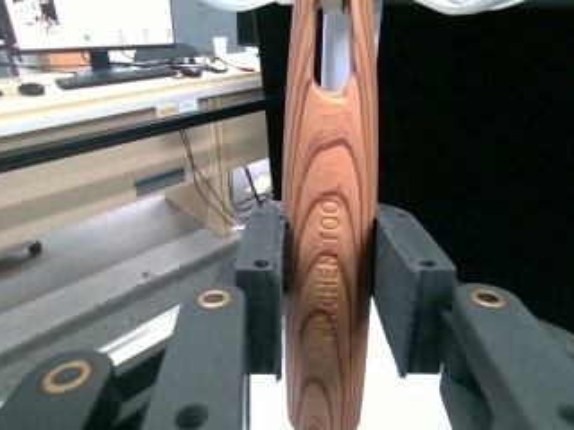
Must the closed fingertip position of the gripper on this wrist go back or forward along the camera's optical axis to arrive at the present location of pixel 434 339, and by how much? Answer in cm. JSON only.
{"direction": "back", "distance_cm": 3.5}

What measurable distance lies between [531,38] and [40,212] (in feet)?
4.545

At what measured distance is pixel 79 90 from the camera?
1.316 meters

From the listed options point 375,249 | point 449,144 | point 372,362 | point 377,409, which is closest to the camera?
point 375,249

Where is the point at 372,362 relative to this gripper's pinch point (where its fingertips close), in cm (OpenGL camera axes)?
(9.8, -17.9, -37.5)

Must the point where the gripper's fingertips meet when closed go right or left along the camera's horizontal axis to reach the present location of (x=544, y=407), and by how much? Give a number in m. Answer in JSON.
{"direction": "right", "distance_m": 0.022}

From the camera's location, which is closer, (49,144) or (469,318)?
(469,318)

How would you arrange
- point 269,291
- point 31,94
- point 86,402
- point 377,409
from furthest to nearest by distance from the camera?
point 31,94, point 377,409, point 269,291, point 86,402

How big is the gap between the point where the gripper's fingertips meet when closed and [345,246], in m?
0.018

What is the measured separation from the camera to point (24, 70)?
1.534m

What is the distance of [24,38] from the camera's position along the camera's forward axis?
1.306 metres

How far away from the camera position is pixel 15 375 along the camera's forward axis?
1.157 m

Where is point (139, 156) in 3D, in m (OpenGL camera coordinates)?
(-0.532, 0.210, -1.399)

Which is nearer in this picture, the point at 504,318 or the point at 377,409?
the point at 504,318

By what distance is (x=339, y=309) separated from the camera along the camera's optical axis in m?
0.098

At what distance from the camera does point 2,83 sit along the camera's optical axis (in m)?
1.354

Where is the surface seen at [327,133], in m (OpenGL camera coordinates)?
(0.010, 0.019, -0.093)

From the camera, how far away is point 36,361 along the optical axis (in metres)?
1.202

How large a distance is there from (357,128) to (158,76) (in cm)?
159.2

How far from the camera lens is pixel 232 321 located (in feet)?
0.211

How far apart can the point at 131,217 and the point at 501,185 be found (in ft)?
5.443

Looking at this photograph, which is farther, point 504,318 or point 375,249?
point 375,249

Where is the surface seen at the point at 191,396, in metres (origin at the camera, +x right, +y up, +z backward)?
(-0.012, -0.023, -0.049)

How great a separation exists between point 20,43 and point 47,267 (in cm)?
85.1

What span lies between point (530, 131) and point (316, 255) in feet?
2.634

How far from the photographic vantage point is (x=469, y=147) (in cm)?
83.2

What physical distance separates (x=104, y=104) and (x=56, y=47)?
0.387 meters
